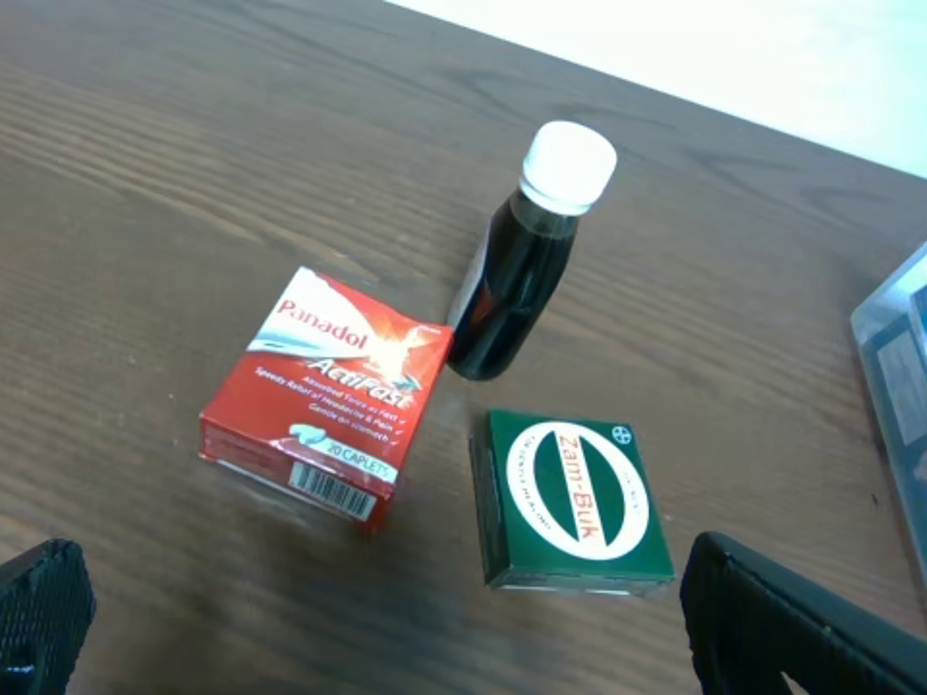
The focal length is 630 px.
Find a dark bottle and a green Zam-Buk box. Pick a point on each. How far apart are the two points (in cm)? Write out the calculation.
Dark bottle: at (518, 261), depth ~ 24.1 cm
Green Zam-Buk box: at (570, 531), depth ~ 22.0 cm
Difference in the image plane ~ 9.9 cm
Depth difference = 24.1 - 22.0 = 2.1 cm
Straight-line distance = sqrt(difference in the image plane**2 + depth difference**2) = sqrt(9.9**2 + 2.1**2) = 10.1 cm
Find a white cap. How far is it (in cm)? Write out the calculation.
Location: (570, 157)
Opposite edges: (546, 209), (587, 127)
Apparent span = sqrt((587 - 546)**2 + (209 - 127)**2) = 92 px
True span ~ 3.4 cm
Distance from the camera = focal length * true span / apparent span = 630 * 3.4 / 92 = 23.3 cm
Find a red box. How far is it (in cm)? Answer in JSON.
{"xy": [313, 414], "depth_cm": 22.3}
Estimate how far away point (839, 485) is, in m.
0.29
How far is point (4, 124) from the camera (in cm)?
33.4
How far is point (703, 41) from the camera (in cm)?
51.6
